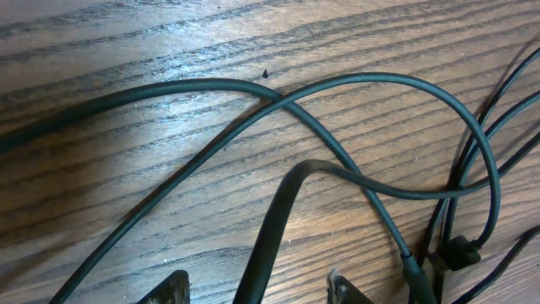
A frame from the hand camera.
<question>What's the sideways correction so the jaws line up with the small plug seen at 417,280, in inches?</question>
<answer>3.4 in right.</answer>
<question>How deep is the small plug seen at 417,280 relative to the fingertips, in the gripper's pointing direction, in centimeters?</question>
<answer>6.1 cm.</answer>
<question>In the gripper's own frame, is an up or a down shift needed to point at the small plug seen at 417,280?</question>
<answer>Down.</answer>
